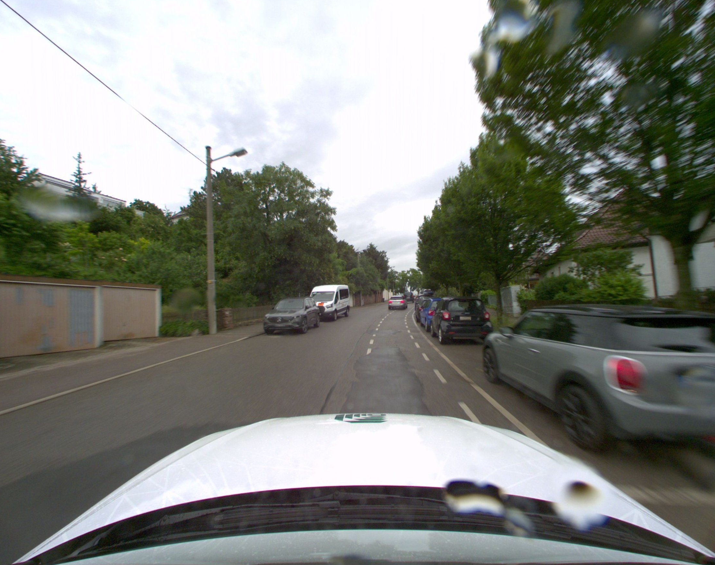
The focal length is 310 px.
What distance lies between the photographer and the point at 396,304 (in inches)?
1247

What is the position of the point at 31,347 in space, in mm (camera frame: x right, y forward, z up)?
(-9753, 9247, -1919)

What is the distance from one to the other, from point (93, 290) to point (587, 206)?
15.1 m

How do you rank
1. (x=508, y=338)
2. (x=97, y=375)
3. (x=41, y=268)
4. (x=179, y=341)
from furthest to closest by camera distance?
(x=41, y=268), (x=179, y=341), (x=97, y=375), (x=508, y=338)

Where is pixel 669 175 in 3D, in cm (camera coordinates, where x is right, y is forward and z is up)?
(406, 416, 136)

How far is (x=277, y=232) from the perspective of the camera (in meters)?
23.3

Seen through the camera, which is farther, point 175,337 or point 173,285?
point 173,285

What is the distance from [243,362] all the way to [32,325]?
717 centimetres

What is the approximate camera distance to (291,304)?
16.1 metres

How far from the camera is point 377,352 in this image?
344 inches

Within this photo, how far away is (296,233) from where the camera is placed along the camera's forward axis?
25.6 metres

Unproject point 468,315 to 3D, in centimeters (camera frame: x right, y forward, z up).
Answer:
(353, 999, -106)

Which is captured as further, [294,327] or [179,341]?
[294,327]

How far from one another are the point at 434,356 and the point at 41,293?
12.0 m

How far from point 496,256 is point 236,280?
2669cm

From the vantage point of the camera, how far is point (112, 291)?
1260 cm

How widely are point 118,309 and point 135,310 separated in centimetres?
64

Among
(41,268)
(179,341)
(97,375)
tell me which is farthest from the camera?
(41,268)

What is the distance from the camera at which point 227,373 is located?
6.66 m

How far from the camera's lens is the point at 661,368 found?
9.24 ft

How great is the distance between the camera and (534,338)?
13.9 ft

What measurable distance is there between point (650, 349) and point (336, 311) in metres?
18.8

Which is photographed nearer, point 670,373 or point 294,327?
point 670,373
